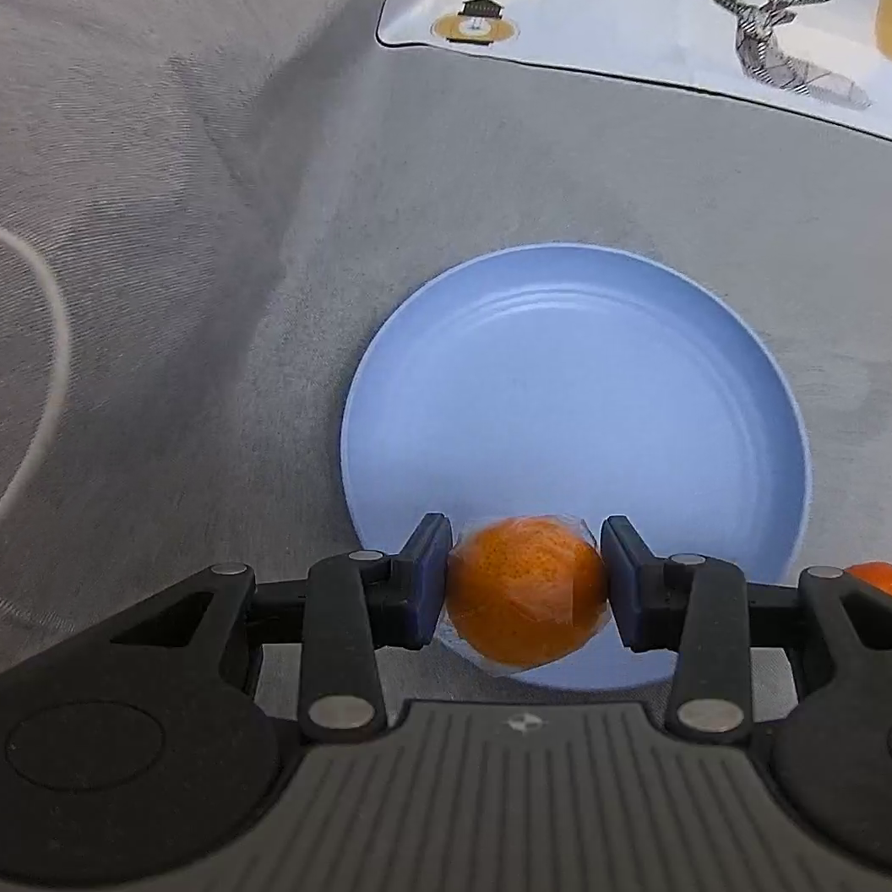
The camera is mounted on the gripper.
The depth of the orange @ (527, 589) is 12.0cm.
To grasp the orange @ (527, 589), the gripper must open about 3.4cm.
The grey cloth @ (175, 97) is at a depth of 18.8cm.
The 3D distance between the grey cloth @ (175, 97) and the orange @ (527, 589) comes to 20.6cm.
